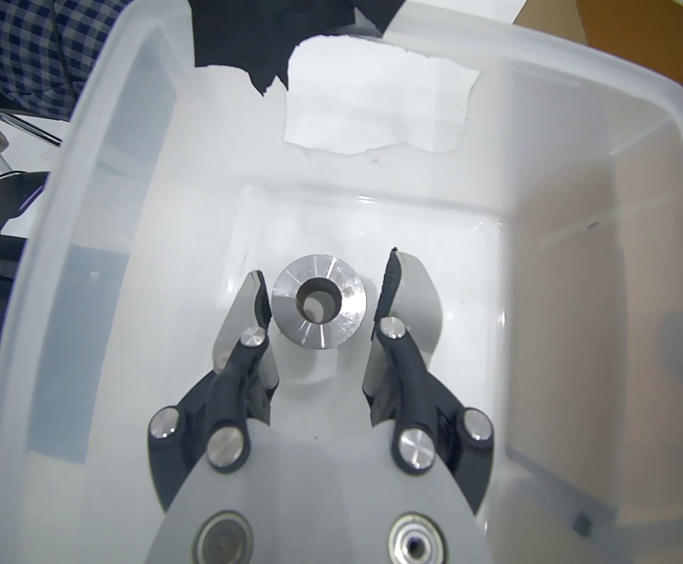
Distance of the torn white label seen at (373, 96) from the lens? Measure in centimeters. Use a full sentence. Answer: The camera sees the torn white label seen at (373, 96) at a depth of 9.5 centimetres.
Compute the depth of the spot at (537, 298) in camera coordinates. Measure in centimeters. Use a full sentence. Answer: The scene depth at the spot at (537, 298) is 13.4 centimetres.
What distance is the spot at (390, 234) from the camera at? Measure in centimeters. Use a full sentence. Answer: The camera is separated from the spot at (390, 234) by 16.1 centimetres.
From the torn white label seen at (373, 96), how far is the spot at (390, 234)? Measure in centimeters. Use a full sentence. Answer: Going straight from the torn white label seen at (373, 96) to the spot at (390, 234) covers 8.2 centimetres.
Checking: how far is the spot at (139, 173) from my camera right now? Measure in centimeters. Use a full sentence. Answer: In camera coordinates, the spot at (139, 173) has a depth of 8.0 centimetres.
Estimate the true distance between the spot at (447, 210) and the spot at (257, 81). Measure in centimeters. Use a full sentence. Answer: The Euclidean distance from the spot at (447, 210) to the spot at (257, 81) measures 12.9 centimetres.
